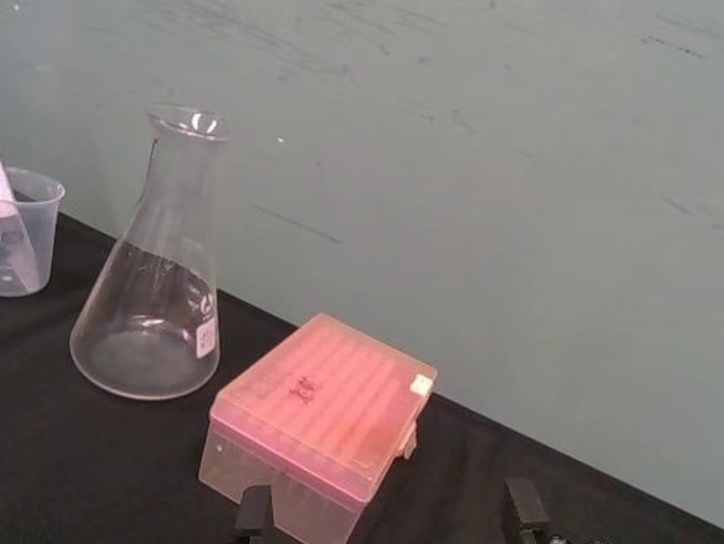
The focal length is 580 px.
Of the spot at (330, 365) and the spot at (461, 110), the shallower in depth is the spot at (330, 365).
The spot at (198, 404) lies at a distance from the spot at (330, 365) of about 8.4 cm.
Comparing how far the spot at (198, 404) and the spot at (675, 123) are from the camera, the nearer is the spot at (198, 404).
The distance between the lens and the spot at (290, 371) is 29.6 cm.
